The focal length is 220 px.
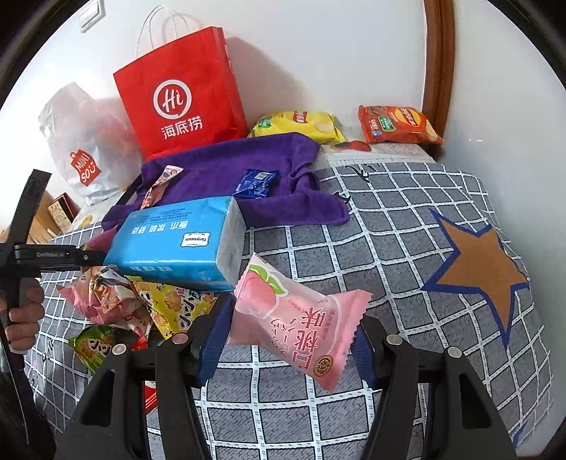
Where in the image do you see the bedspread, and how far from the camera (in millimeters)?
(389, 230), 232 millimeters

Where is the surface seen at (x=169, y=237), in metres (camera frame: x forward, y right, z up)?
(0.185, -0.112, 0.003)

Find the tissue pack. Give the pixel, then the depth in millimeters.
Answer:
(177,244), 179 millimeters

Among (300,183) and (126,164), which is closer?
(300,183)

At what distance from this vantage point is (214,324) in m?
0.085

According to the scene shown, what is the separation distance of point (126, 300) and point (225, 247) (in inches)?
4.15

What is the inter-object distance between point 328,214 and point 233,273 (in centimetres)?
12.5

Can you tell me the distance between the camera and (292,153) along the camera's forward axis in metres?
0.347

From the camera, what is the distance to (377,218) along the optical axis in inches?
9.62

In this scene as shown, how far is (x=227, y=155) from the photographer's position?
0.384 meters

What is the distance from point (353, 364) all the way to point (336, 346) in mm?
78

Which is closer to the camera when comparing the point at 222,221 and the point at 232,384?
the point at 232,384

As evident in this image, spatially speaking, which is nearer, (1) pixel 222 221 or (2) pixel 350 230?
(1) pixel 222 221

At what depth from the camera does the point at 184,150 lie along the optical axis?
0.388m

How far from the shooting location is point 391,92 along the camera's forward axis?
39.3 cm

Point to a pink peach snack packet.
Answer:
(297, 318)

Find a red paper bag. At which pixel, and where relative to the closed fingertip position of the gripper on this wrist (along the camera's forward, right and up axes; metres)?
(180, 106), offset (0.187, -0.201, 0.289)

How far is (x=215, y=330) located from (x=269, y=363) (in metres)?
0.099

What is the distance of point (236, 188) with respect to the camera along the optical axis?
1.034 feet

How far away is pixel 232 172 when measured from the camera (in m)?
0.351

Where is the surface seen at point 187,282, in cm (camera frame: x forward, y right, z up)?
(19.3, -9.7, -4.0)
